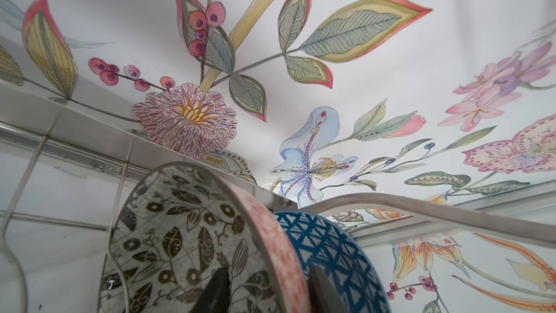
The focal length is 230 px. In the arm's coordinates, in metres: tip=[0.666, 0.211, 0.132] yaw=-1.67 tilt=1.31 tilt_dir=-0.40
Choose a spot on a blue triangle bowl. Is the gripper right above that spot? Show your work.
Blue triangle bowl: pixel (338, 256)
Going straight down, the gripper lands at: (264, 278)
Gap right in the image ≈ 0.055 m
Gap up in the image ≈ 0.019 m
Image right, in the arm's axes = (cos(yaw), sin(yaw)) = (cos(-1.67), sin(-1.67)) = (-0.099, -0.995)
Image up, in the arm's axes = (-sin(yaw), cos(yaw)) = (0.995, -0.099)
Move = gap right × image right + gap up × image up = 0.055 × (-0.099, -0.995) + 0.019 × (0.995, -0.099) = (0.013, -0.057) m
Target = tip + move = (0.666, 0.211) + (0.013, -0.057) = (0.679, 0.154) m
Distance to move = √(0.013² + (-0.057)²) = 0.058 m
Lined up (within 0.02 m)? 0.058 ≥ 0.02, so no
